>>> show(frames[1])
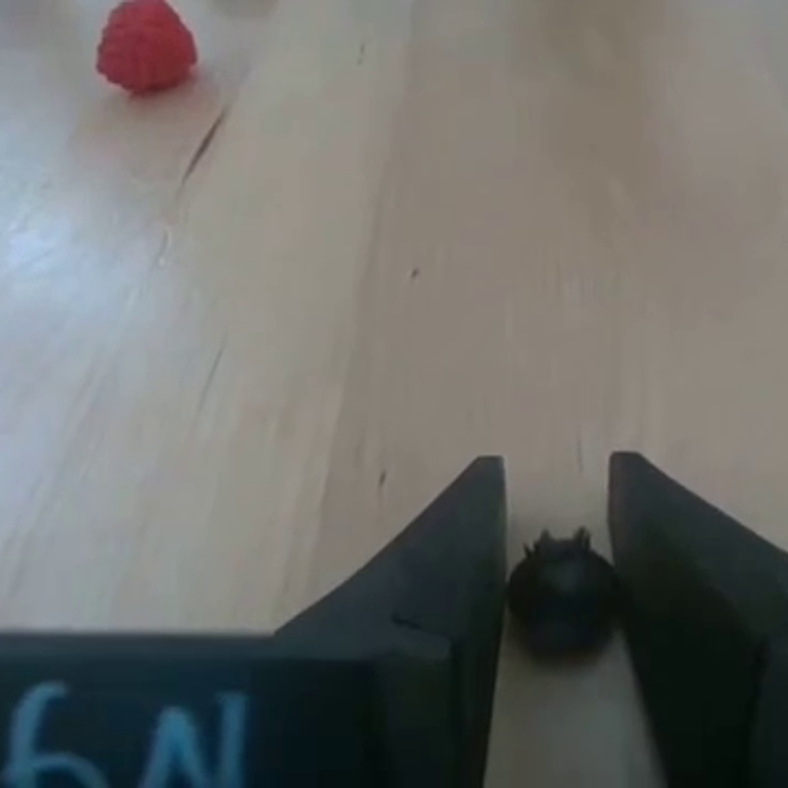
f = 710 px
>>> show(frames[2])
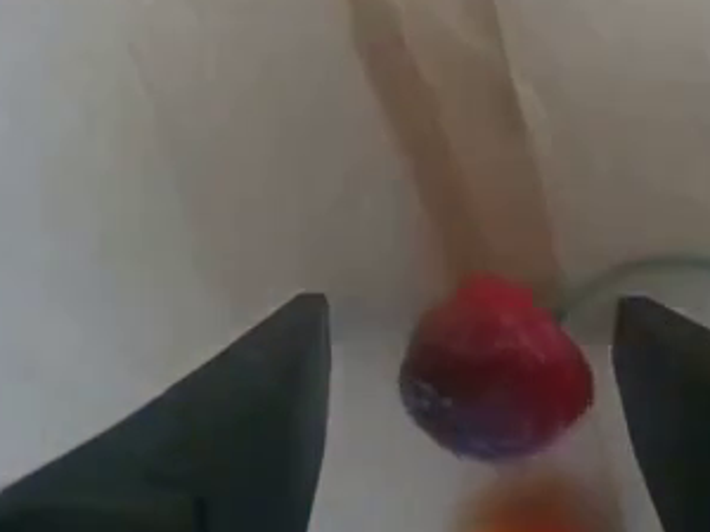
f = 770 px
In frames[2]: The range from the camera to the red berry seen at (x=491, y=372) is 0.098 meters.
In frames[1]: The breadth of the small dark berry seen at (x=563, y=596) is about 0.014 meters.
